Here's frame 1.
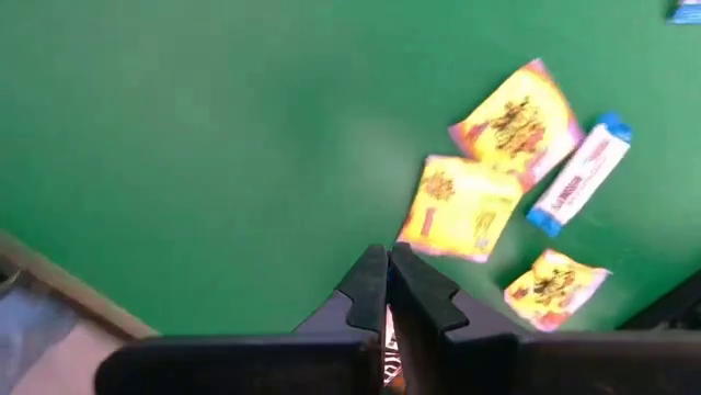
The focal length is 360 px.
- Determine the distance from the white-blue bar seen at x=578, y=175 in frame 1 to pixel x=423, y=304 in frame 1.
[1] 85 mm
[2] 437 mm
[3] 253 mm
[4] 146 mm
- [3]
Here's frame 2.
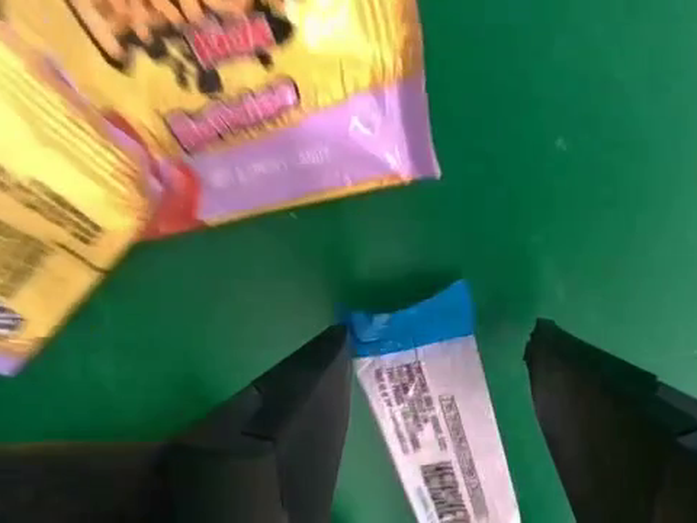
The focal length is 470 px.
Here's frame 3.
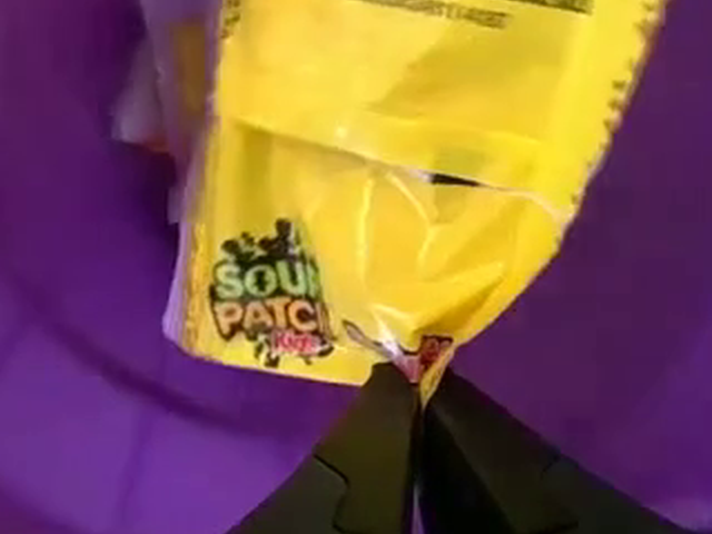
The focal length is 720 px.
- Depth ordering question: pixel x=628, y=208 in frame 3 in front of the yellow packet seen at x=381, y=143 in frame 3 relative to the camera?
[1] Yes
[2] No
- [2]
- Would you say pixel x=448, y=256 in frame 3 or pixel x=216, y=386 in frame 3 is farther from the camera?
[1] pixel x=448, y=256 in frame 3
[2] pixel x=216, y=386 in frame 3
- [2]
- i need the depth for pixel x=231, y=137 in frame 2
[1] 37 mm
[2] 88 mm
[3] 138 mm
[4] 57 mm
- [2]
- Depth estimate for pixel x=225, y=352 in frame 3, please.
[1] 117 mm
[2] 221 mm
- [1]
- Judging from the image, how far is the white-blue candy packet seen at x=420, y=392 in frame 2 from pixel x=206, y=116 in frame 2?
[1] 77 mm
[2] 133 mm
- [1]
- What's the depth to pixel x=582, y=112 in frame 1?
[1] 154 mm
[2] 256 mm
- [2]
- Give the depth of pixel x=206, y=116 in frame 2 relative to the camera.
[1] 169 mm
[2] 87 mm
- [2]
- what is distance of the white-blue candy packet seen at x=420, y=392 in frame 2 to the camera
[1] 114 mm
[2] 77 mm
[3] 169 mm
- [1]
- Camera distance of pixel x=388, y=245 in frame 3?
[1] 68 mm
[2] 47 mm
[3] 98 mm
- [3]
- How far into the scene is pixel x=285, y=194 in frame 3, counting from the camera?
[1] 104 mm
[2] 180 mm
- [1]
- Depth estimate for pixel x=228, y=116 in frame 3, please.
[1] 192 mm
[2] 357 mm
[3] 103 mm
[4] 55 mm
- [3]
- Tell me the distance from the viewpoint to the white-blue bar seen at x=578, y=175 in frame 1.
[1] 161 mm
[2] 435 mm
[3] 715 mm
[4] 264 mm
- [4]
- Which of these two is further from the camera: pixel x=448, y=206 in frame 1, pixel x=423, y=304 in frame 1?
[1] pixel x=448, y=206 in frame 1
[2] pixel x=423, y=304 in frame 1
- [1]
